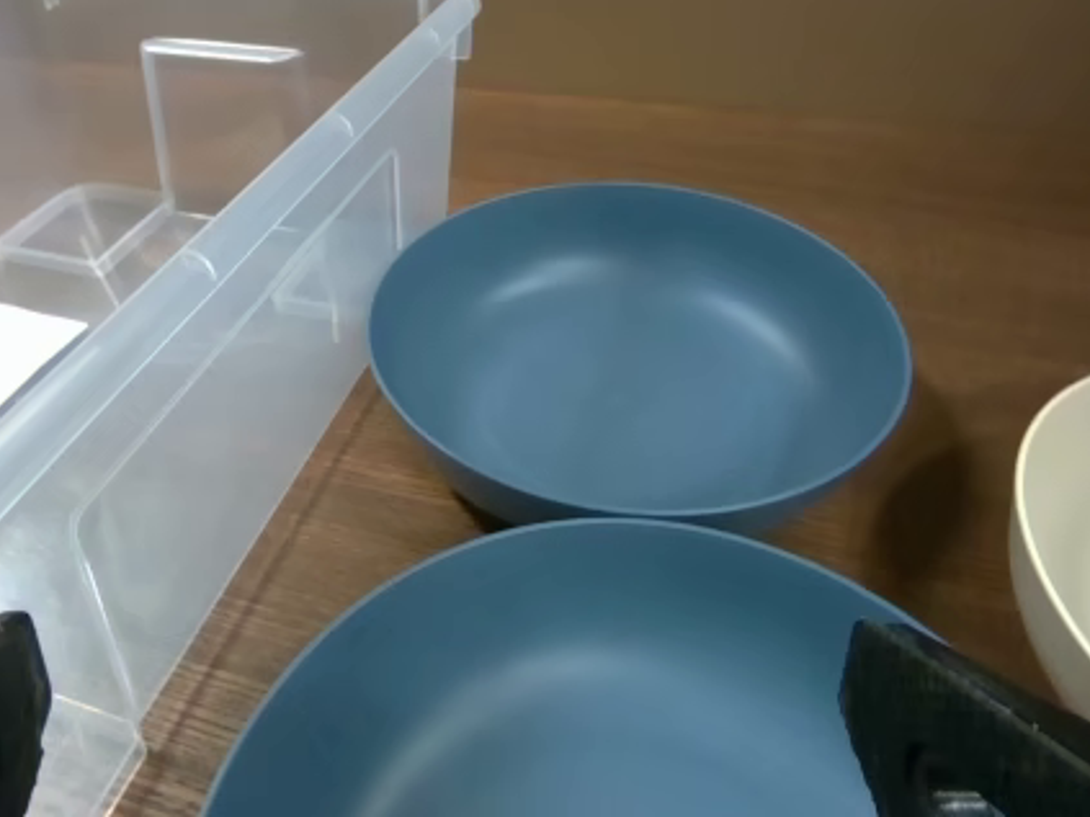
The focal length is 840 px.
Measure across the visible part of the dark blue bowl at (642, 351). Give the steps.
Actual size ≈ 19.1 cm
Edges: (371, 346), (911, 364)
Size in pixels = √((911 − 371)² + (364 − 346)²) = 540 px
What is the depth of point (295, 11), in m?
0.390
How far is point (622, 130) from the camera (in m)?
0.555
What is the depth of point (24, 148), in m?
0.451
